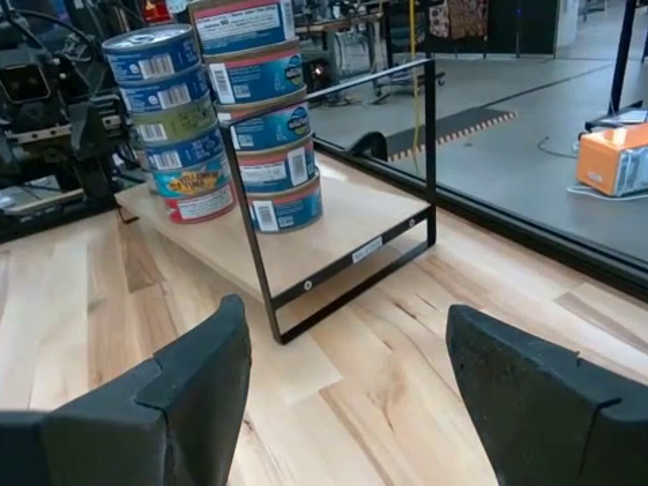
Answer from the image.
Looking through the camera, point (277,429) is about 0.28 metres away.
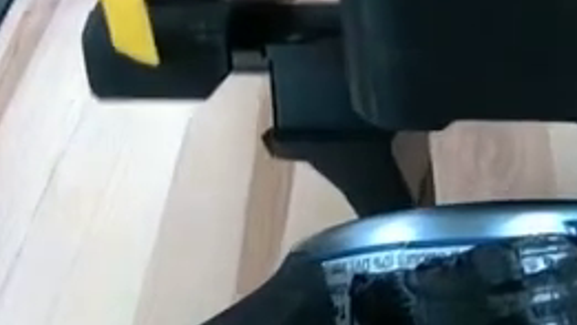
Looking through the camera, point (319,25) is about 0.14 metres away.
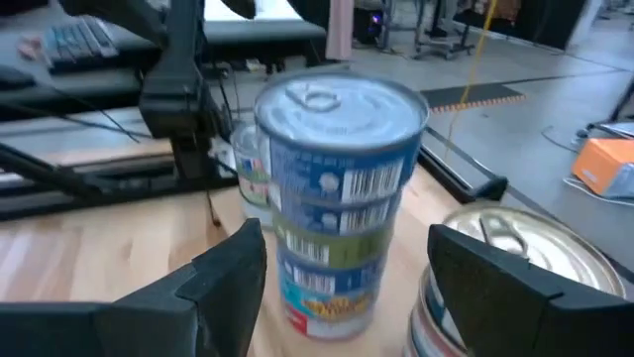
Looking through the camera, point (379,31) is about 4.53 metres away.
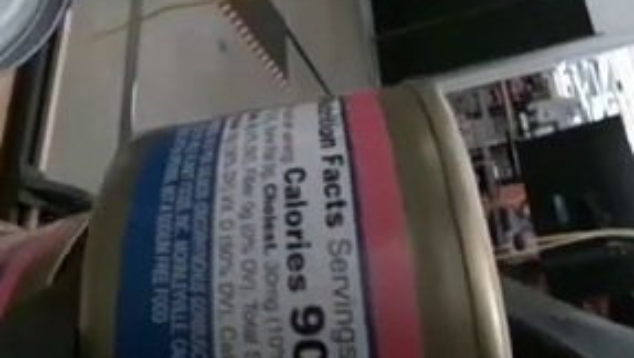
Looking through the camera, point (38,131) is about 0.46 metres away.
